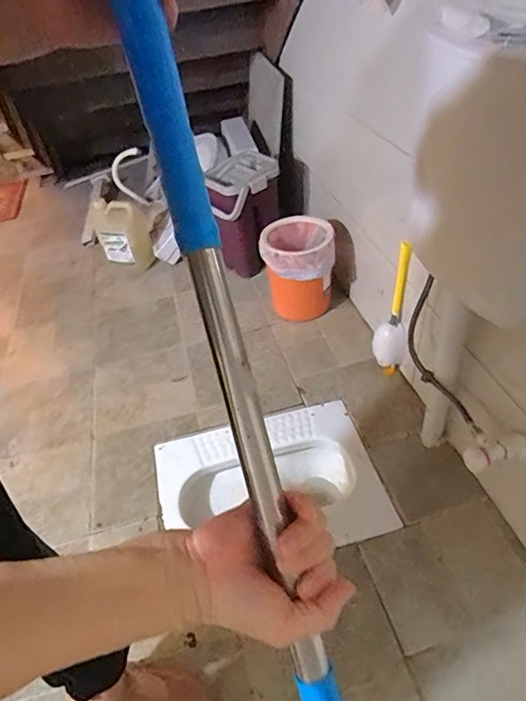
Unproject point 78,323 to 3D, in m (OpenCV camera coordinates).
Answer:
(-0.647, -0.094, 1.688)

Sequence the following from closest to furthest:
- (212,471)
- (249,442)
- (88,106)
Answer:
1. (249,442)
2. (212,471)
3. (88,106)

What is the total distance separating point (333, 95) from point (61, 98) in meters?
1.387

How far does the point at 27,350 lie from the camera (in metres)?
1.595

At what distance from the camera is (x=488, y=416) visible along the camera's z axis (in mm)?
1013

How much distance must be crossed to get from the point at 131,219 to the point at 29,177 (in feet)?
2.981

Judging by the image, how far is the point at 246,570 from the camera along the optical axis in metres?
0.329

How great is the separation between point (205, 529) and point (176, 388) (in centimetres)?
114.3

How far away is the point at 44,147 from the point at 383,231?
5.889 ft

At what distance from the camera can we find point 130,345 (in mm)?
1603

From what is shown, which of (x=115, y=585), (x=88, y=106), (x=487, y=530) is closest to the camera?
(x=115, y=585)

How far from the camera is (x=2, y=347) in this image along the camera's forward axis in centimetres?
159.8

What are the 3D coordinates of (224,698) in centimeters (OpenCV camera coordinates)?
(-6.9, 62.5, 86.4)

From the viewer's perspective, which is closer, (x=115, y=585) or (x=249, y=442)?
(x=115, y=585)

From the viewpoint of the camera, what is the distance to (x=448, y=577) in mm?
979

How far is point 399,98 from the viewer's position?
988mm

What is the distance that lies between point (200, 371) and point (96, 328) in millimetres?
446

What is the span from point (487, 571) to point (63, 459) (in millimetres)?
1038

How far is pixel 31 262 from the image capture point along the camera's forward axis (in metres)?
2.270

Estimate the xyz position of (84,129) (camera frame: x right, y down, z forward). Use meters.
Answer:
(-0.810, -1.001, 2.180)

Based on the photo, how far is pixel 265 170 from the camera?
1.566m

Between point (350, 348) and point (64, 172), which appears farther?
point (64, 172)
